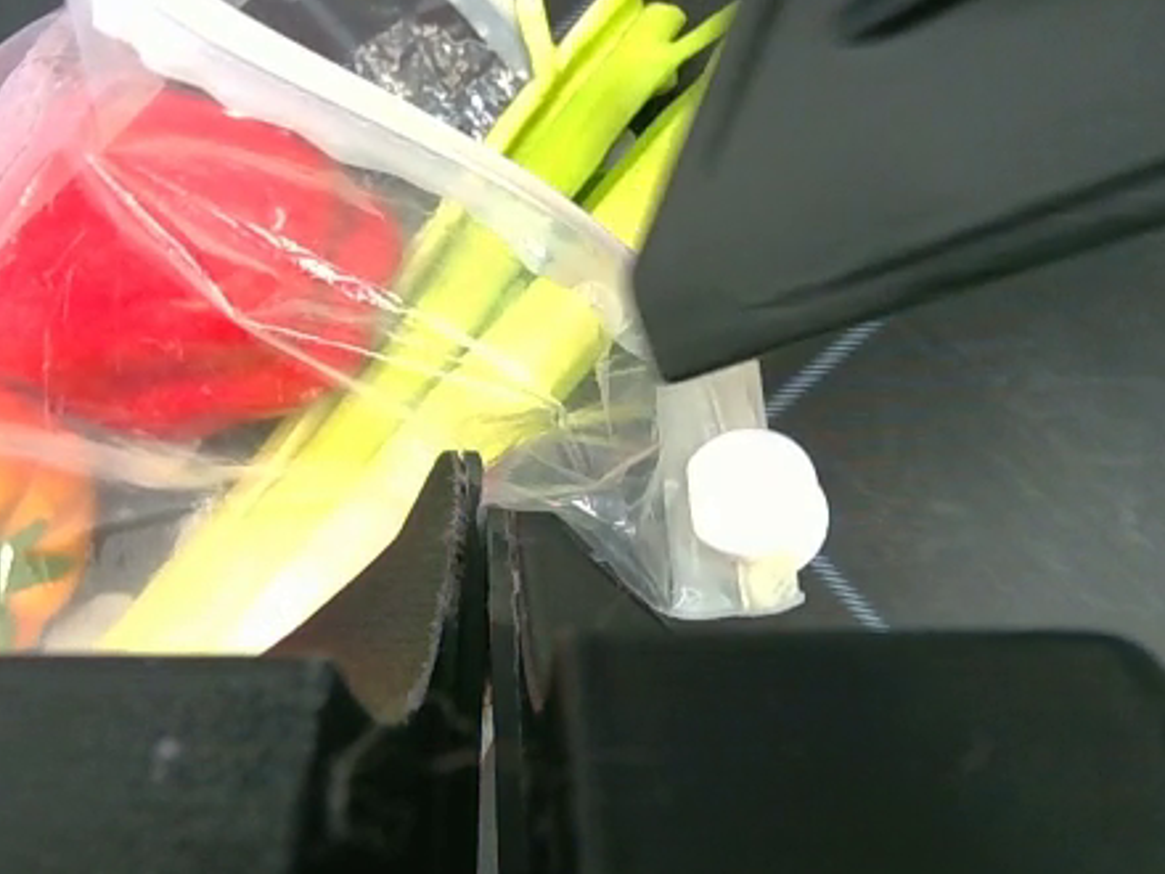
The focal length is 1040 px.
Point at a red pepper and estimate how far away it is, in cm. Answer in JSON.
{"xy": [186, 292], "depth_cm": 20.6}
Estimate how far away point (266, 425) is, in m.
0.212
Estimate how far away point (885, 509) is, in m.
0.218
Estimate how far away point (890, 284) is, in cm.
8.8
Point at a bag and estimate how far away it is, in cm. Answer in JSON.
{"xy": [128, 345], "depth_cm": 20.8}
